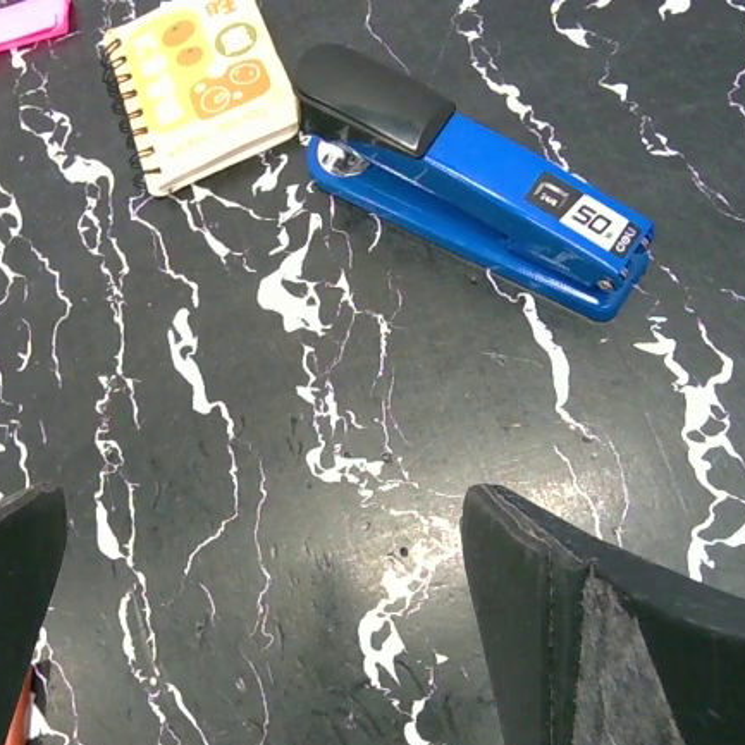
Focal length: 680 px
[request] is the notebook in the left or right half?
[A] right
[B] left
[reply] B
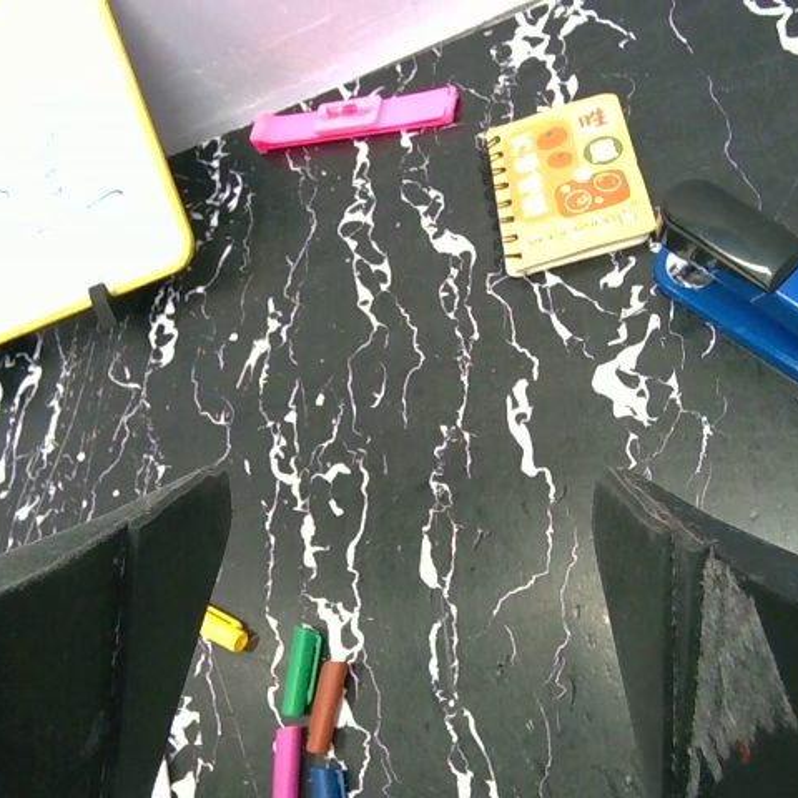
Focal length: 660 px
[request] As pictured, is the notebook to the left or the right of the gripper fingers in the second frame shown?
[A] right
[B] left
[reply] A
